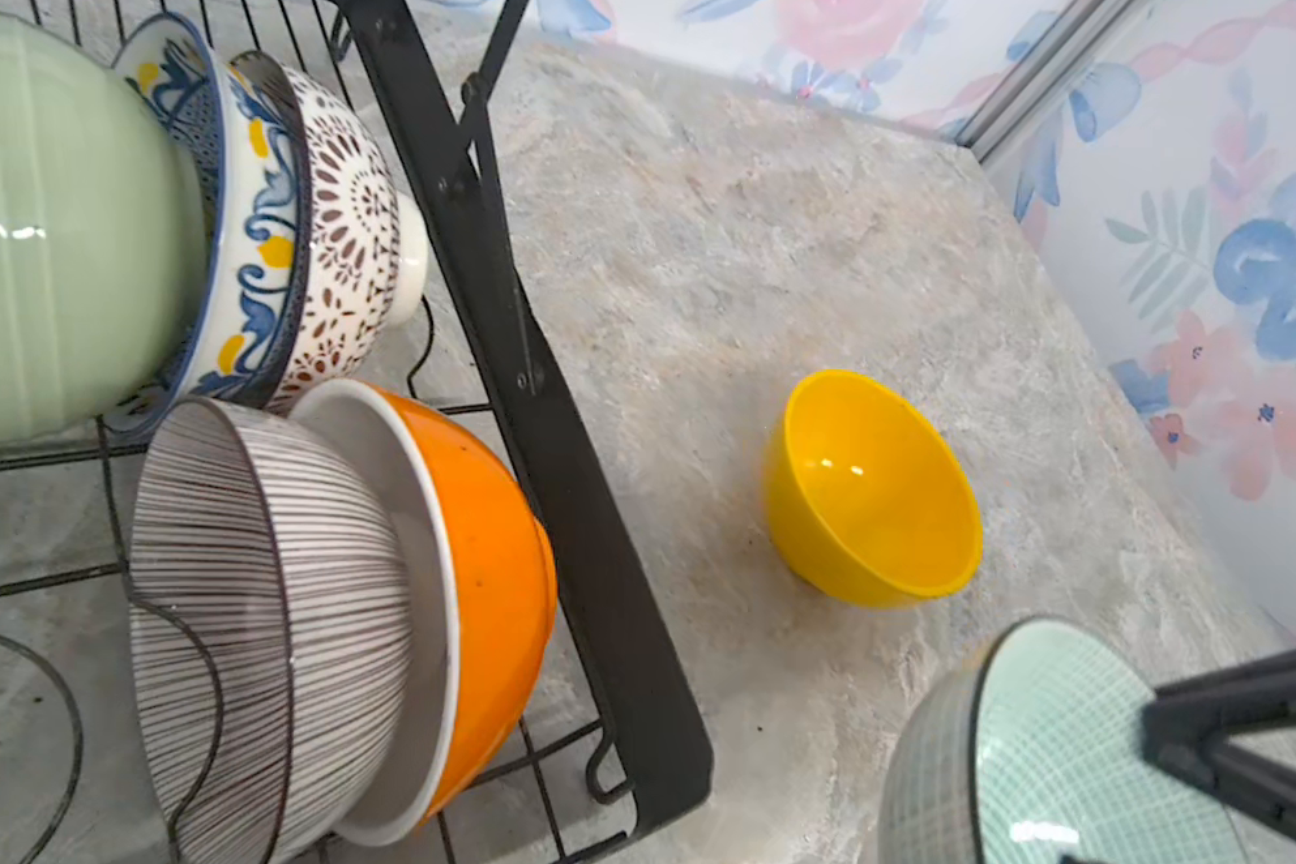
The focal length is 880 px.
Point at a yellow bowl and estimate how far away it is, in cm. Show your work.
Pixel: (872, 514)
Opposite edges: (873, 380), (873, 606)
Size in pixels = 606 - 380 = 226 px
Physical size: about 10.7 cm
Distance from the camera = focal length * physical size / size in pixels = 880 * 10.7 / 226 = 41.7 cm
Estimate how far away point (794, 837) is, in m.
0.334
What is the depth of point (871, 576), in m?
0.361
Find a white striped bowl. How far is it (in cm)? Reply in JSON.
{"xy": [289, 629], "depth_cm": 17.8}
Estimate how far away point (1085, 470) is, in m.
0.575
